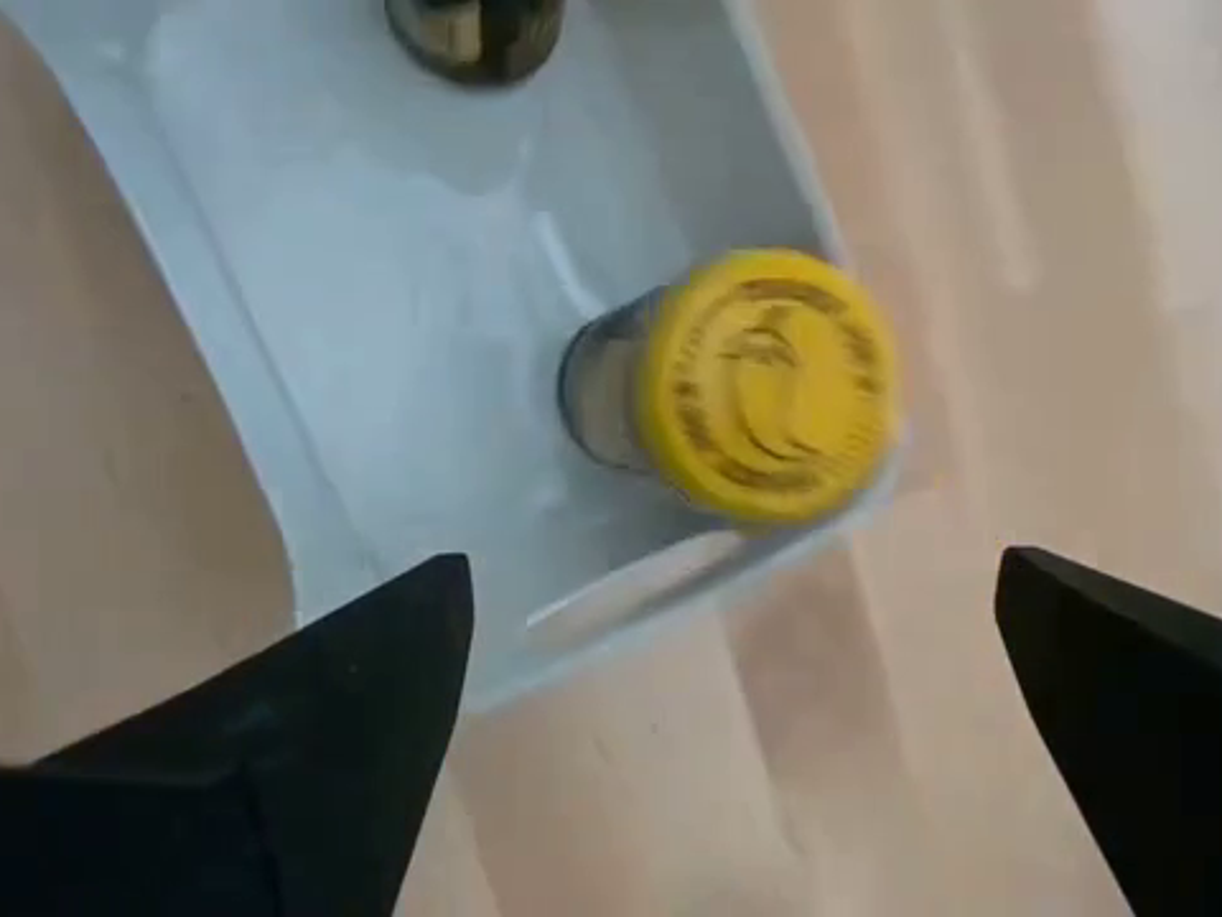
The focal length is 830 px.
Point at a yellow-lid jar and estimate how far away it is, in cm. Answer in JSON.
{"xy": [726, 380], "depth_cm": 14.3}
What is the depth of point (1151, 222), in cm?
29.1
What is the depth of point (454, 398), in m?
0.241
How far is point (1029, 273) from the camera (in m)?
0.282
